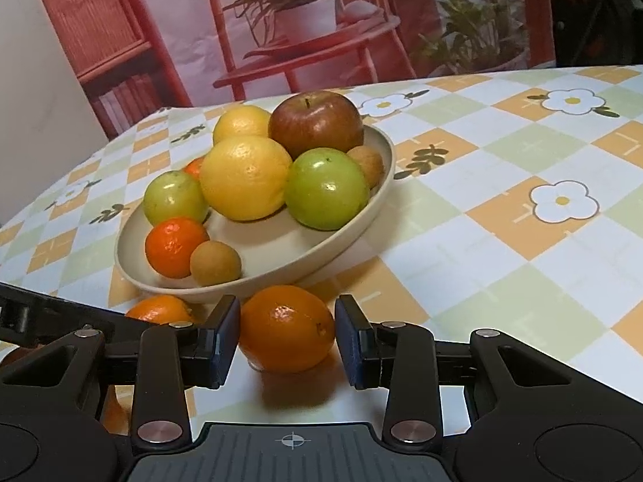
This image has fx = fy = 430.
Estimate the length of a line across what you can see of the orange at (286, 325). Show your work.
Actual size: about 3.1 cm
Endpoints: (286, 285), (286, 373)
Size in the image = 373 - 285 = 88 px
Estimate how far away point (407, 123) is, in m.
0.35
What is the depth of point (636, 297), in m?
0.13
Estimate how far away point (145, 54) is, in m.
0.86
